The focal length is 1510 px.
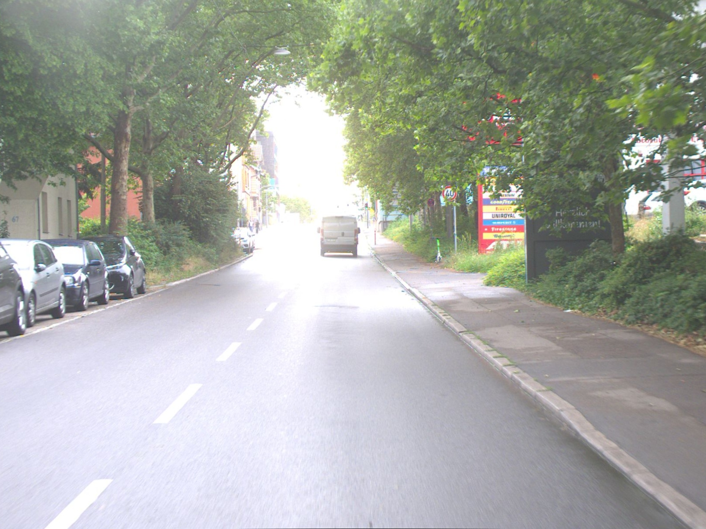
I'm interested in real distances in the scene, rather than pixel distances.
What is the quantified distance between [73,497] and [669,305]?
13.7 meters

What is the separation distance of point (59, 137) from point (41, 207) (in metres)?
15.9

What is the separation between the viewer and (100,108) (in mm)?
38737

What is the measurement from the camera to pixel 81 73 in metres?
38.7

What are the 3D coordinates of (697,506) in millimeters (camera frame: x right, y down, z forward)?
(1918, 1338, 8416)

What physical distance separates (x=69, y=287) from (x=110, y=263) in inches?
178

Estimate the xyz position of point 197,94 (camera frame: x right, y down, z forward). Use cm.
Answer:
(-554, -602, 5373)

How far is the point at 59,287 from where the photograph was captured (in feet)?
86.7

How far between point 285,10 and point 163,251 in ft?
44.2

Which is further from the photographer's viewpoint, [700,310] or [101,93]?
[101,93]

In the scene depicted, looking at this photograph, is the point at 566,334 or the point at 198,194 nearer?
the point at 566,334

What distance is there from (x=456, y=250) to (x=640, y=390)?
50795 mm

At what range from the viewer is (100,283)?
3086cm

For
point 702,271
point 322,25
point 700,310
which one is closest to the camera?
point 700,310

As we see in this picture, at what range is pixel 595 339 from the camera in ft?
65.1

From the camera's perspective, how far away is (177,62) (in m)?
50.3

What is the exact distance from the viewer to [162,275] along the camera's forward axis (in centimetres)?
4329

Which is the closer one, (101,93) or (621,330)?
(621,330)

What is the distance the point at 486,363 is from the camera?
1809cm

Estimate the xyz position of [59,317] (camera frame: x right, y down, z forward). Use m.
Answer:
(-5.37, 0.96, 27.72)

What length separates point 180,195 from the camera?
61.8 m

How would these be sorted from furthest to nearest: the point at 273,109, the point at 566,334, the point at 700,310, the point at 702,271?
the point at 273,109 > the point at 702,271 > the point at 566,334 > the point at 700,310

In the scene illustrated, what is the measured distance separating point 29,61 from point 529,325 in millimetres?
18829
